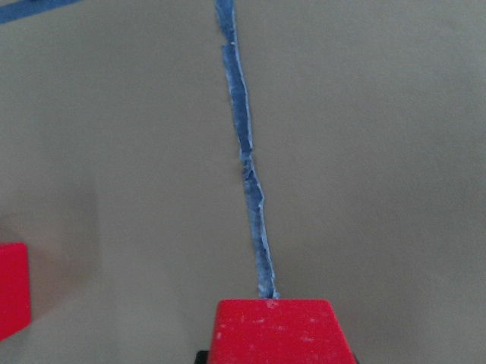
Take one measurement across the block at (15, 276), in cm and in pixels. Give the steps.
Physical size ~ 4.8 cm
Edge pixels: (15, 243), (15, 332)
Size in pixels = 332 - 243 = 89 px
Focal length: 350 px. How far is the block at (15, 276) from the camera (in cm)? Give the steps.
Distance = focal length * physical size / size in pixels = 350 * 4.8 / 89 = 18.9 cm
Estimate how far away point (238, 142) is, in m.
0.18
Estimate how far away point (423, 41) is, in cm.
16.1
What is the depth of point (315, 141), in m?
0.17
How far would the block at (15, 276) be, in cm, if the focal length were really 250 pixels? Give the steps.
Distance = focal length * physical size / size in pixels = 250 * 4.8 / 89 = 13.5 cm
